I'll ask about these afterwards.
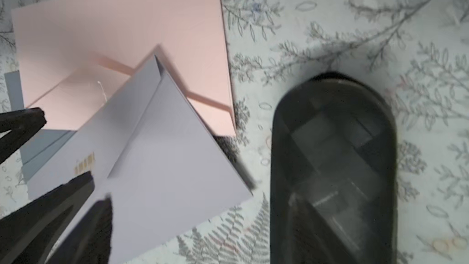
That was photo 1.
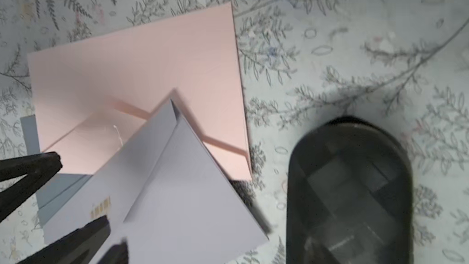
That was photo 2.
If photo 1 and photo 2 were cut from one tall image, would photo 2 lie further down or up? Up
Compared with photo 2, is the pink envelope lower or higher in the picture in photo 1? Higher
